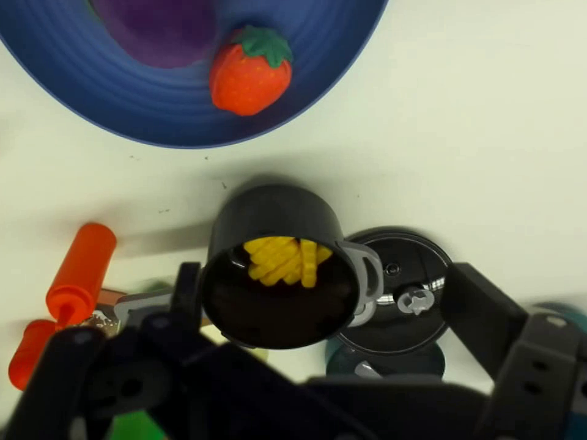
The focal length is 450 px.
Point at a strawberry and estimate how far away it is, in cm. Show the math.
Position in the image: (251, 65)
Endpoints: (236, 113), (267, 28)
Span in pixels = sqrt((267 - 236)^2 + (113 - 28)^2) = 90 px
Real span: about 5.5 cm
Distance from the camera = focal length * real span / span in pixels = 450 * 5.5 / 90 = 27.5 cm
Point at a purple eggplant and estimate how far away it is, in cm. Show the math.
Position in the image: (161, 29)
Endpoints: (110, 34), (214, 34)
Span in pixels = 214 - 110 = 104 px
Real span: about 7.0 cm
Distance from the camera = focal length * real span / span in pixels = 450 * 7.0 / 104 = 30.3 cm
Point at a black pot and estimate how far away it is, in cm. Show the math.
Position in the image: (278, 316)
Endpoints: (222, 209), (335, 333)
Span in pixels = sqrt((335 - 222)^2 + (333 - 209)^2) = 168 px
Real span: about 13.2 cm
Distance from the camera = focal length * real span / span in pixels = 450 * 13.2 / 168 = 35.4 cm
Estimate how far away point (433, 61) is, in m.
0.32
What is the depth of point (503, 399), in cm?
8.0
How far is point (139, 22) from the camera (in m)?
0.30
